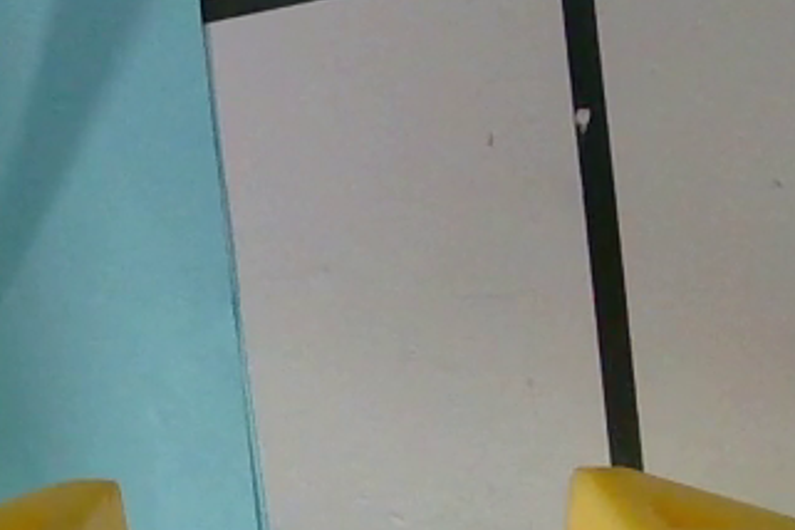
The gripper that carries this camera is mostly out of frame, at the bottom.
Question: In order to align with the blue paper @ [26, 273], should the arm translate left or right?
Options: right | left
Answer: left

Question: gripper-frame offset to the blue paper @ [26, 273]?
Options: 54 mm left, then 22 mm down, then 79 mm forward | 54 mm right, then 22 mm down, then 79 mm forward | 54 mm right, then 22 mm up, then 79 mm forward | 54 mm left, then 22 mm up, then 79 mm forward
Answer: 54 mm left, then 22 mm down, then 79 mm forward

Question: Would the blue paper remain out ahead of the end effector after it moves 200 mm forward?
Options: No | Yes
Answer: No

